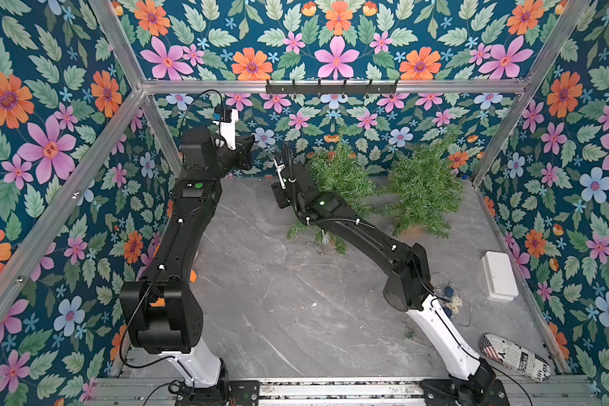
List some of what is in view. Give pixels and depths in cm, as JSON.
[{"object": "black hook rail", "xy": [271, 89], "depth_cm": 93.3}]
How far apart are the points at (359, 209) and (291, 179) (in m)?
0.221
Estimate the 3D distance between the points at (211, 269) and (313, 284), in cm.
33.2
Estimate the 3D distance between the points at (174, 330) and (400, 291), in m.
0.399
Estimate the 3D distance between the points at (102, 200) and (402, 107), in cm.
94.4
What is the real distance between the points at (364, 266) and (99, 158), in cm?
79.5
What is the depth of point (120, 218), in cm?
89.5
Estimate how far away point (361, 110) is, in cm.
104.0
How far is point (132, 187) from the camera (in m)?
0.950
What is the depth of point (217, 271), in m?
0.982
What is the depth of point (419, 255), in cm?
62.1
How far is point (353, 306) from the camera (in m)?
0.905
